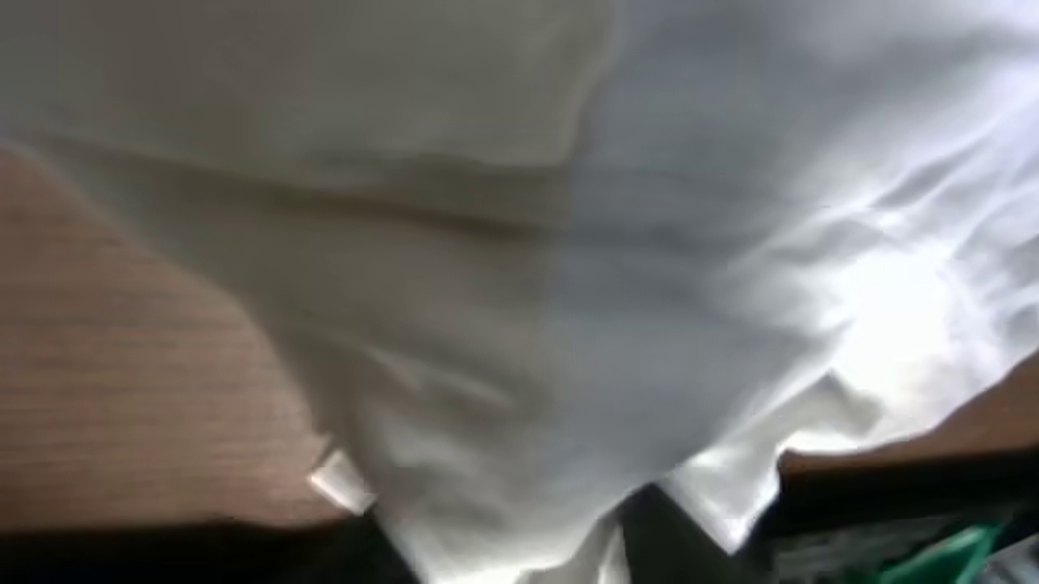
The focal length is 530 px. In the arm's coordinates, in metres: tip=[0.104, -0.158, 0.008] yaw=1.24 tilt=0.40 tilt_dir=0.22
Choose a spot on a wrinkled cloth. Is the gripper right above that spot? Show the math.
Wrinkled cloth: at (614, 237)
Where the gripper would land: (511, 448)
Error right in the image ≈ 0.019 m
Error up in the image ≈ 0.037 m
Image right, in the arm's axes = (cos(yaw), sin(yaw)) = (cos(1.24), sin(1.24)) = (0.325, 0.946)
Image up, in the arm's axes = (-sin(yaw), cos(yaw)) = (-0.946, 0.325)
Move = error right · image right + error up · image up = 0.019 · (0.325, 0.946) + 0.037 · (-0.946, 0.325) = (-0.029, 0.030) m
Goal = tip + move = (0.104, -0.158) + (-0.029, 0.030) = (0.075, -0.128) m
Length of the move = √((-0.029)² + 0.030²) = 0.042 m
Lined up (within 0.02 m)? 0.042 ≥ 0.02, so no
